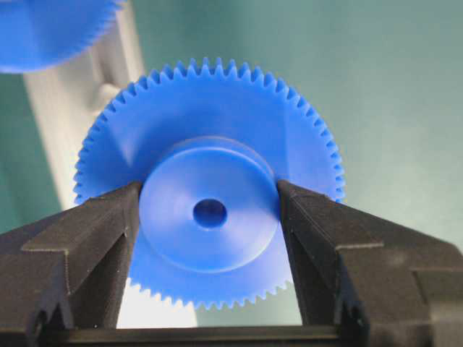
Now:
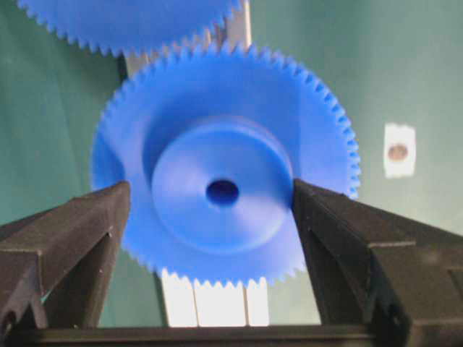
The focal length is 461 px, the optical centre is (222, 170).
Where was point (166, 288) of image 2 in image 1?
hidden
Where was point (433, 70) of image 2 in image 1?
[315, 72]
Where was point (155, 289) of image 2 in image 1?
hidden
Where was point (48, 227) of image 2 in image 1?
on the gripper
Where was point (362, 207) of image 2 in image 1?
on the gripper
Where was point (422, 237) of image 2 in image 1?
on the gripper
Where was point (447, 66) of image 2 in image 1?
[326, 67]
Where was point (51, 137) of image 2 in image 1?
out of view
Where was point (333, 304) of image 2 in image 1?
on the gripper
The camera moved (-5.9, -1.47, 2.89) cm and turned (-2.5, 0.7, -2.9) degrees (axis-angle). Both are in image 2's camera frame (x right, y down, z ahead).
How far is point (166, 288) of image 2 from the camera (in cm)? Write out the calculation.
In image 1: hidden, so can't triangulate
Estimated depth ≈ 29.2 cm
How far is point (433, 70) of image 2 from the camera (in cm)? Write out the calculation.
In image 1: (315, 72)
Lens distortion: small
With the camera's turn undone = (315, 72) rotated by (2.5, -0.7, 2.9) degrees = (315, 56)
Parallax in x = 315 − 433 = -118 px
Pixels from centre = 315 − 222 = 93 px
Depth = (focal length × move right − pixels from centre × move ahead) / parallax = (461 × (-5.9) − 93 × 2.89) / (-118) = (-2719.9 − 268.77) / (-118) = -2988.67 / (-118) = 25.3 cm
